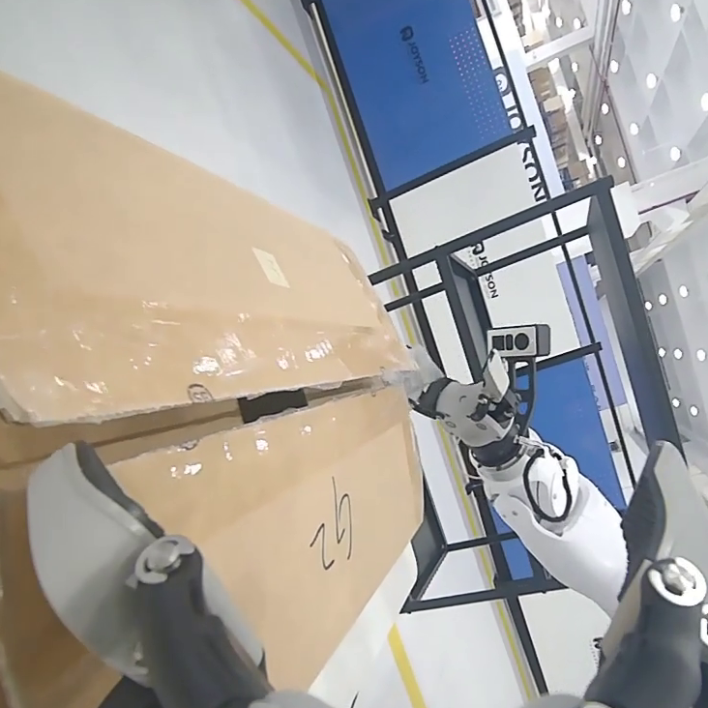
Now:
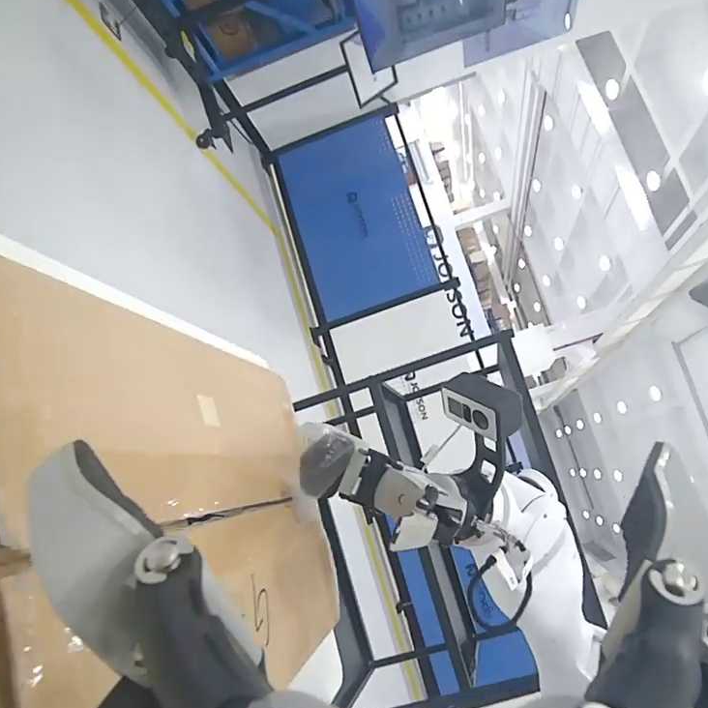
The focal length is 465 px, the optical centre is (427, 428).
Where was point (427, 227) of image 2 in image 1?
[498, 69]
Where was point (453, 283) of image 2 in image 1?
[527, 134]
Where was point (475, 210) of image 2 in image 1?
[550, 44]
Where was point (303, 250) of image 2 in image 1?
[354, 106]
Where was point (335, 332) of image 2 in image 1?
[395, 202]
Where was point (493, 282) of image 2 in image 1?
[570, 135]
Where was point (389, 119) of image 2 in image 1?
out of view
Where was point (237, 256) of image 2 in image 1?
[281, 119]
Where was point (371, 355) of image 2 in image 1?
[435, 224]
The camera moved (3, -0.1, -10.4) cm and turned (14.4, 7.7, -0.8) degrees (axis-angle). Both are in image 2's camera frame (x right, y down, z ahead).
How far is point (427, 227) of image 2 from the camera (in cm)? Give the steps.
Match in image 1: (498, 69)
Lens distortion: too large to triangulate
Estimated depth ~ 326.5 cm
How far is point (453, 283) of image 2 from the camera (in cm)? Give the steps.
Match in image 1: (527, 134)
Lens distortion: too large to triangulate
Estimated depth ~ 316.6 cm
